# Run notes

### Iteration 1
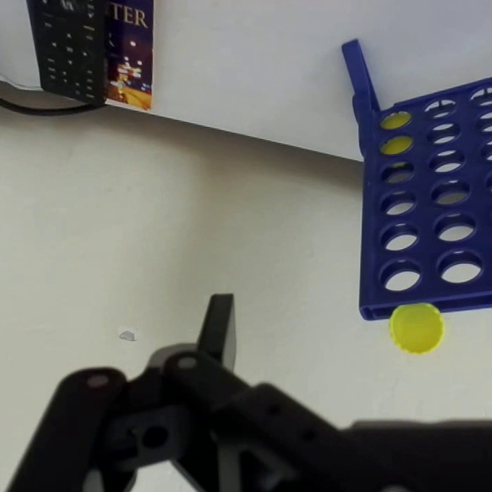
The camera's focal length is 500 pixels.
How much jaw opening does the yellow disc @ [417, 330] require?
~1.2 in

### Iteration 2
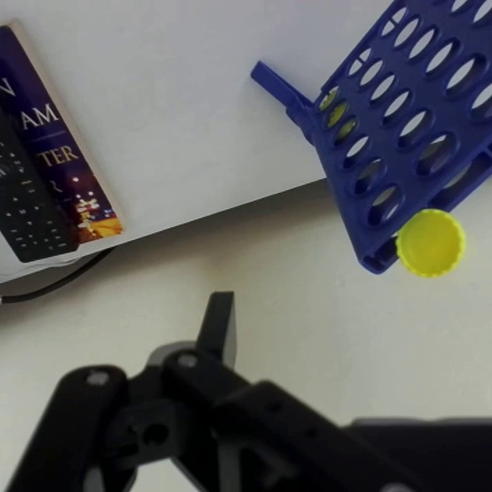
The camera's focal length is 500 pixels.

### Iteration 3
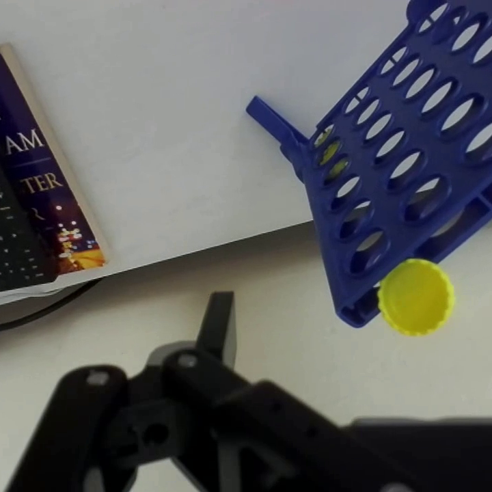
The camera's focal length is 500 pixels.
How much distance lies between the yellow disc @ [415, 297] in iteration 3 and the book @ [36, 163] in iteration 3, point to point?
~12.9 in
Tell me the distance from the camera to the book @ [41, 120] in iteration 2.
~15.9 in
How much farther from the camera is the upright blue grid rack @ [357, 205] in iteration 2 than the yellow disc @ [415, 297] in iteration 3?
2.6 in
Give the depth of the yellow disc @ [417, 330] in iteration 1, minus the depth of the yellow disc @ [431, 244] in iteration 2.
2.3 in
